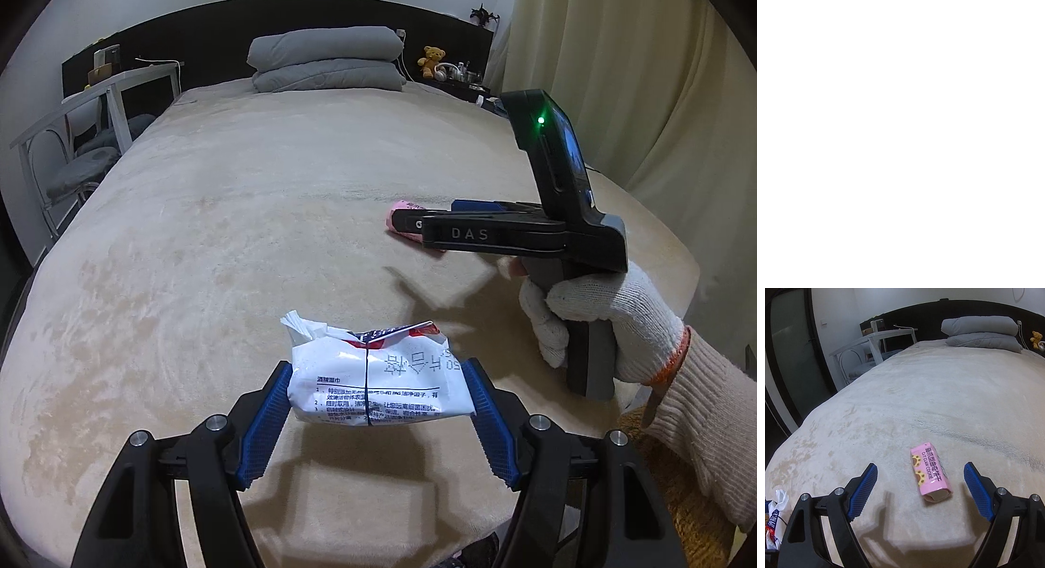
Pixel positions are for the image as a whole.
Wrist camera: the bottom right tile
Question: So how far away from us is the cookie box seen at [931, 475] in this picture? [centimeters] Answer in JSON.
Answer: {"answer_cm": 12}

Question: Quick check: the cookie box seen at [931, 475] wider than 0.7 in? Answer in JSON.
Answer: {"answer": true}

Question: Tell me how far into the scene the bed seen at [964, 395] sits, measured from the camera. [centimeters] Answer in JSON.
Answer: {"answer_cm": 26}

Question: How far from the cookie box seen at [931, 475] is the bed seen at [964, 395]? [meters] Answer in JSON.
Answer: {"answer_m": 0.20}

